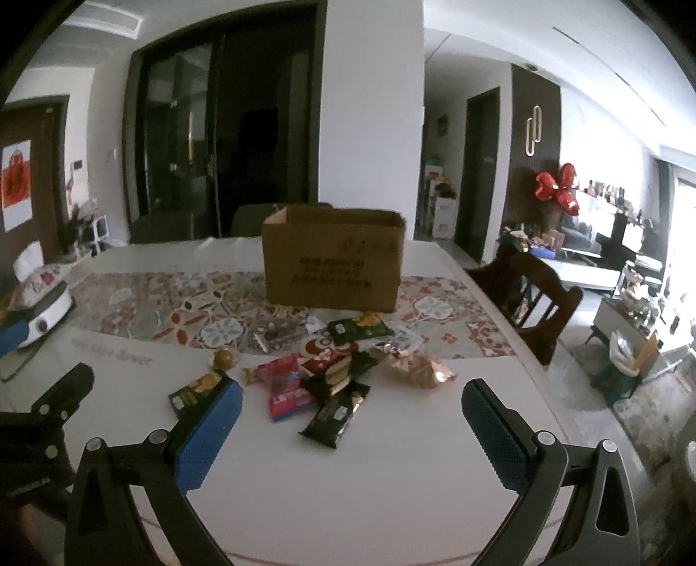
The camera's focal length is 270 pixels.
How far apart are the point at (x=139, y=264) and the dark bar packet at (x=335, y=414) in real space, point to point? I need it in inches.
My estimate is 31.5 inches.
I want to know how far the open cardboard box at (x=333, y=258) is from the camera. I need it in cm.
Roughly 41.6 centimetres.
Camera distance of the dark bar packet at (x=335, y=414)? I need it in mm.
Approximately 262 millimetres.
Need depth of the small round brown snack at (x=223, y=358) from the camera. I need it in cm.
Estimated at 32.0 centimetres.
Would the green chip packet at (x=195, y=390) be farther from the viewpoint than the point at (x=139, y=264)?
no
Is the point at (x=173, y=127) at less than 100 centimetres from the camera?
no
